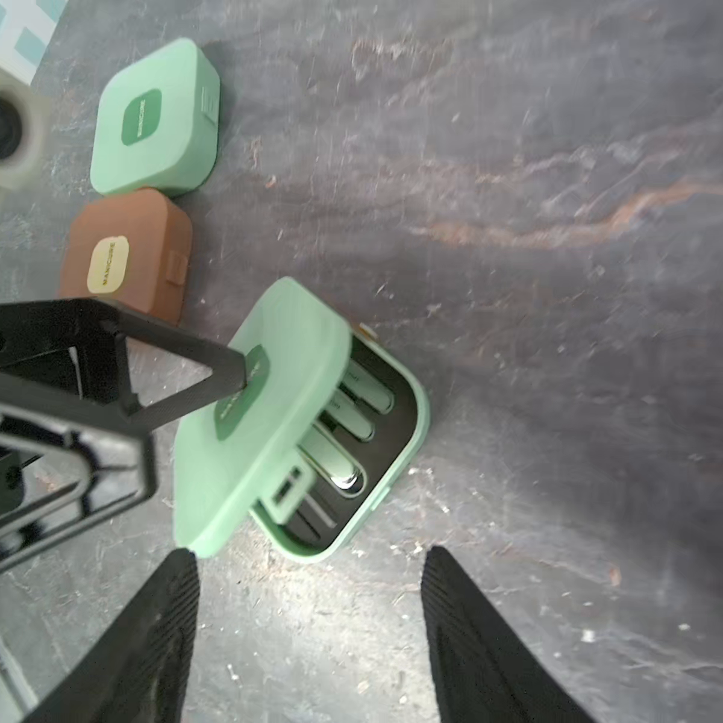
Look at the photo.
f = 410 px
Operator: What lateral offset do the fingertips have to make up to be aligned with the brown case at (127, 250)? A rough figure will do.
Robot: It's 13 cm left.
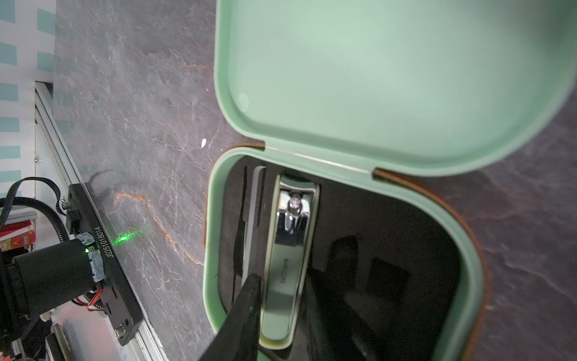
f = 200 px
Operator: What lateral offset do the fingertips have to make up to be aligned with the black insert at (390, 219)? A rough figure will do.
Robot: It's 4 cm right.
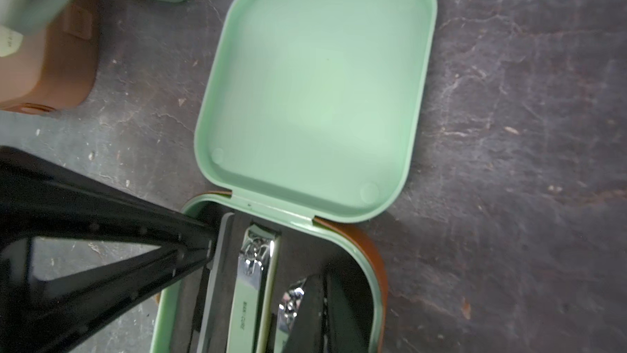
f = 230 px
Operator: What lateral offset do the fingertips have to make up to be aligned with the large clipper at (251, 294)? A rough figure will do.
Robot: It's 4 cm left.
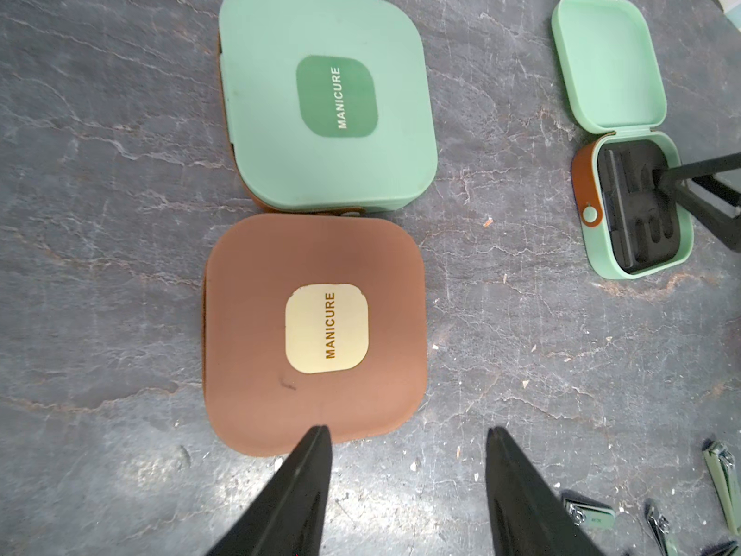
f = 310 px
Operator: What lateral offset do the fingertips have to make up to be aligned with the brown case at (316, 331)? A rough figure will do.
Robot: It's 4 cm left.
